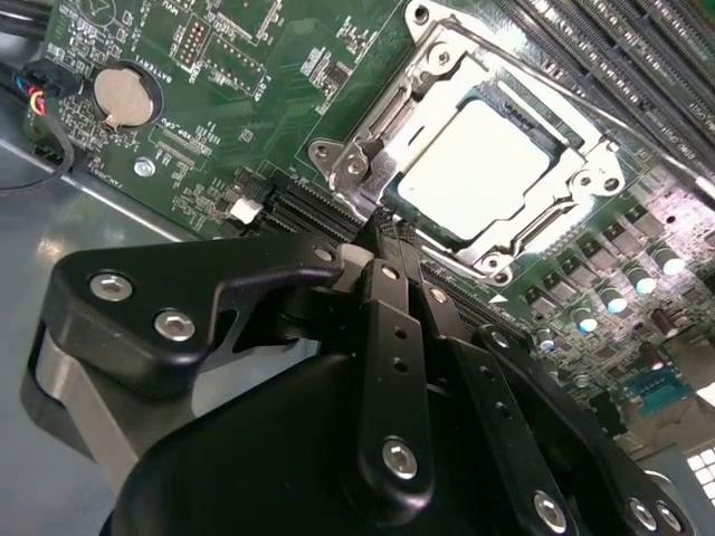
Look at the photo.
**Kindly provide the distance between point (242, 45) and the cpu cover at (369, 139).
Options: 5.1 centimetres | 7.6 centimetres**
5.1 centimetres

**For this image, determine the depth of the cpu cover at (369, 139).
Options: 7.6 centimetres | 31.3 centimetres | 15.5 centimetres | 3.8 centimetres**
15.5 centimetres

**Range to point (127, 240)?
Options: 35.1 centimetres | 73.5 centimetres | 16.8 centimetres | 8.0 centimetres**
16.8 centimetres

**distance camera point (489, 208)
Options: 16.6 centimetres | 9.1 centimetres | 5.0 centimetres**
16.6 centimetres

